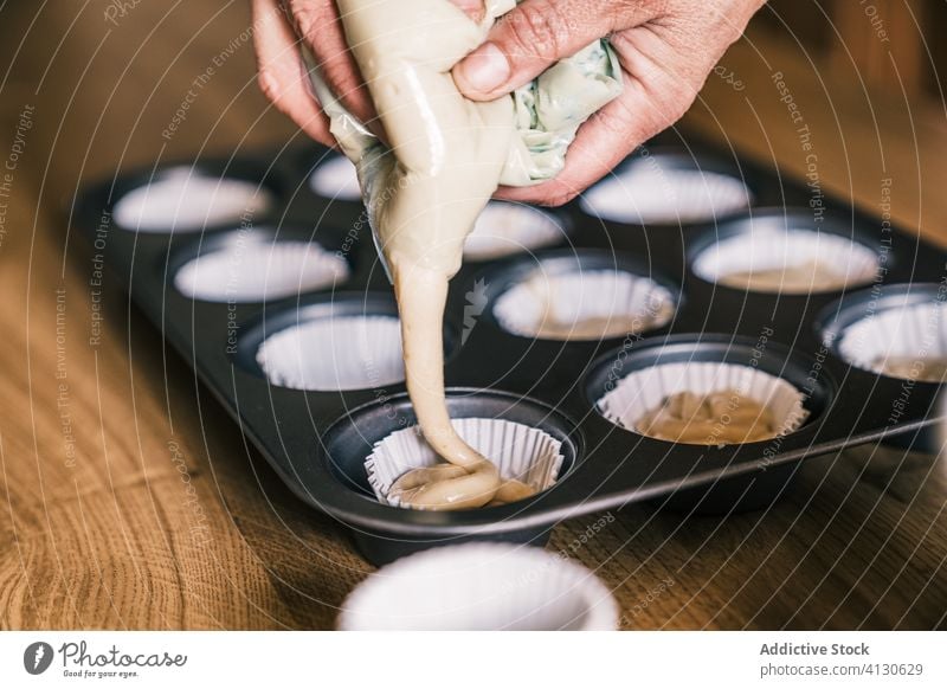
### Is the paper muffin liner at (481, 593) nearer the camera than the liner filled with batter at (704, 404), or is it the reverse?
The paper muffin liner is closer to the camera.

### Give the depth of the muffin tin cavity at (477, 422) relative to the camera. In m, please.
Approximately 0.510 meters.

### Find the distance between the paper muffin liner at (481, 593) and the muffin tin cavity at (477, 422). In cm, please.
They're about 6.6 centimeters apart.

